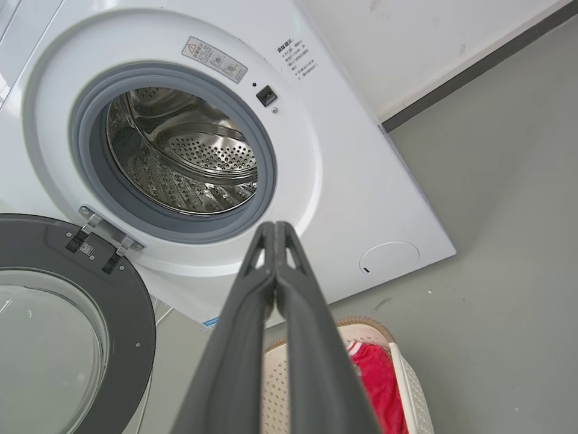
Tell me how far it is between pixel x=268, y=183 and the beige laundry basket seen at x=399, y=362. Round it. 33 centimeters
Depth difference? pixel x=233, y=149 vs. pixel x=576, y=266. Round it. 38 centimeters
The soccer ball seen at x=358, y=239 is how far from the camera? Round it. not in this picture
